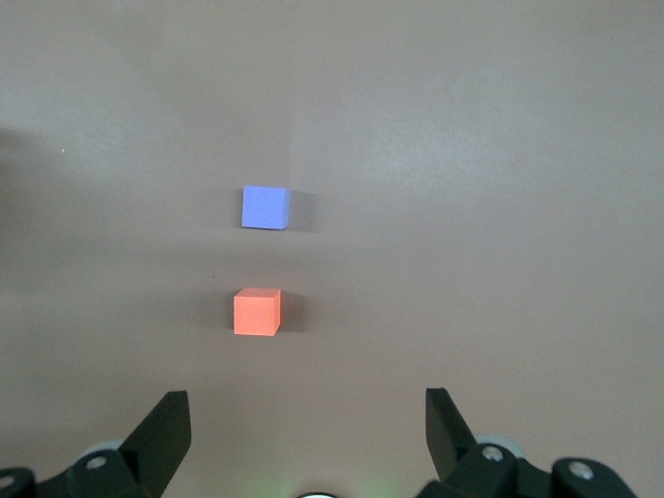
- What would you say the width of the blue block is in centimeters? Format: JSON
- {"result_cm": 6.7}
- Looking at this photo, what's the depth of the blue block in centimeters? Format: JSON
- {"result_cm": 59.1}
